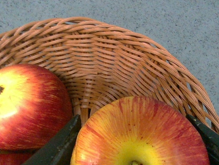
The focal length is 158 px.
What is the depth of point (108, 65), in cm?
17.1
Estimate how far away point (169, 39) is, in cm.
23.2
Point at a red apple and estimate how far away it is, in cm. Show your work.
Location: (147, 133)
Opposite edges: (77, 136), (200, 136)
Span in pixels = 200 - 77 = 123 px
Real span: about 5.6 cm
Depth = focal length * real span / span in pixels = 158 * 5.6 / 123 = 7.2 cm
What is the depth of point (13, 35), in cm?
14.3
